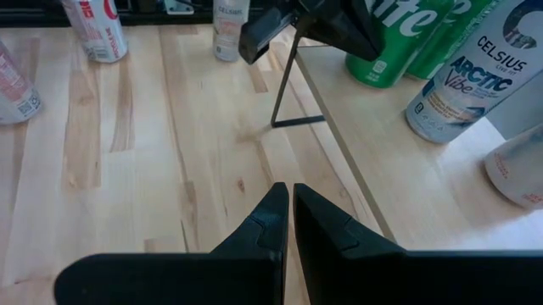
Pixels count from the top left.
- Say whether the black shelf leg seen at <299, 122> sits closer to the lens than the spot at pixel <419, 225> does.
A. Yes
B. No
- B
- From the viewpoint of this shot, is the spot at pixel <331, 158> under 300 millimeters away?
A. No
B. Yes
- A
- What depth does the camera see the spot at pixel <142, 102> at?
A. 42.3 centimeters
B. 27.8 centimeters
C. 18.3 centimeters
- A
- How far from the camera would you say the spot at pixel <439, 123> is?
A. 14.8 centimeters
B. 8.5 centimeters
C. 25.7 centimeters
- C
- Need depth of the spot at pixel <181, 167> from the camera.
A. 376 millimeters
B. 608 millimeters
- A
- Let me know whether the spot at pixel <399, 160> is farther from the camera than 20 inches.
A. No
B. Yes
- A
